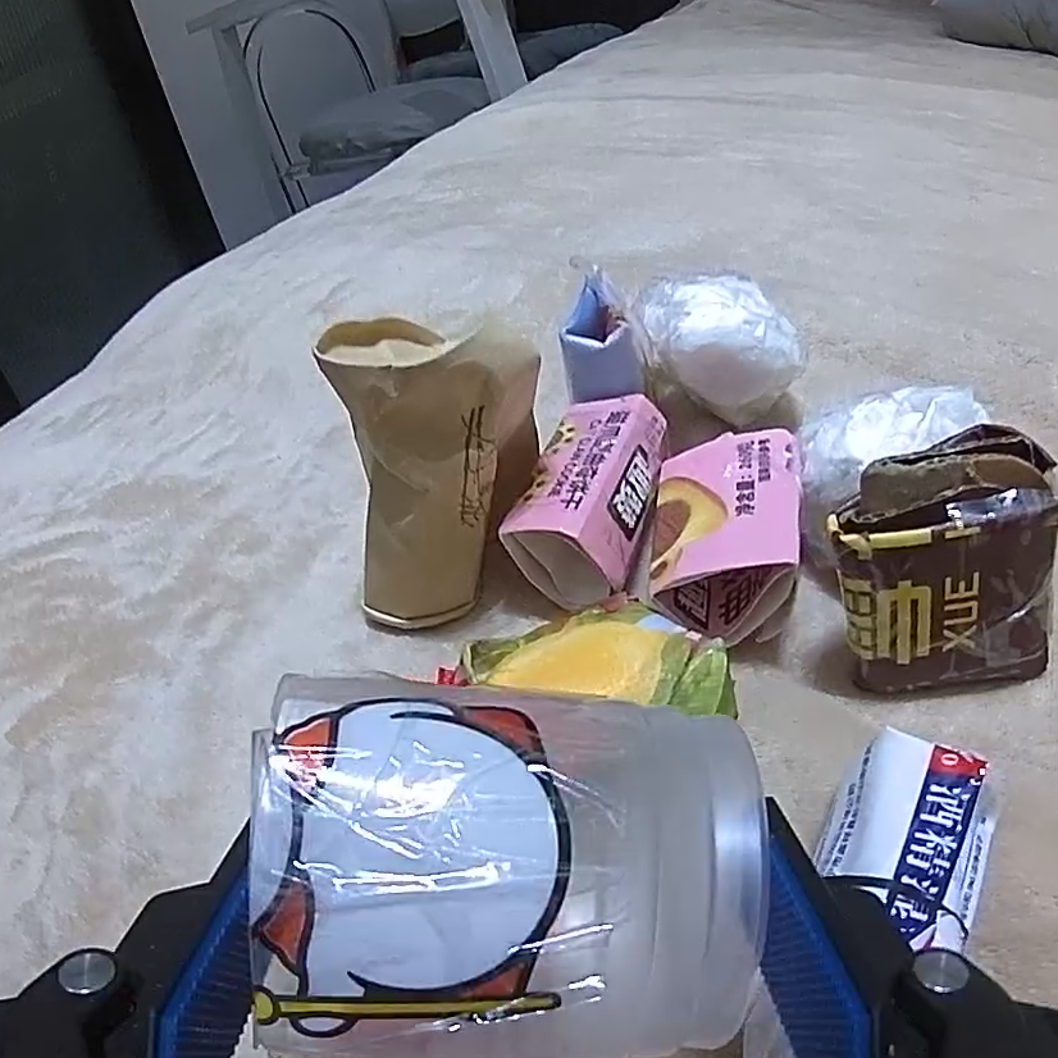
The depth of the pink snack packet at column 577, row 527 is 8 inches.
